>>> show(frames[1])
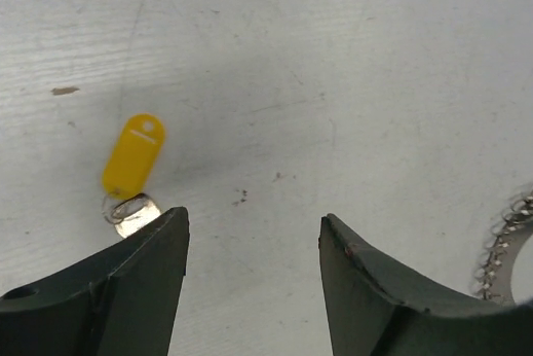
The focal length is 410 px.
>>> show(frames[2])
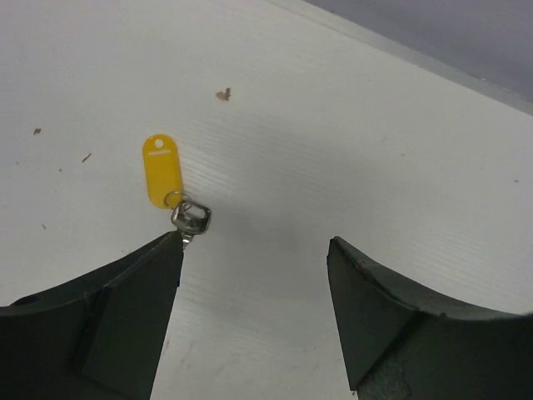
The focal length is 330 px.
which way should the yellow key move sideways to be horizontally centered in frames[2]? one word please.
right
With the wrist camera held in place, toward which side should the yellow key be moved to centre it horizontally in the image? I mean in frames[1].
right
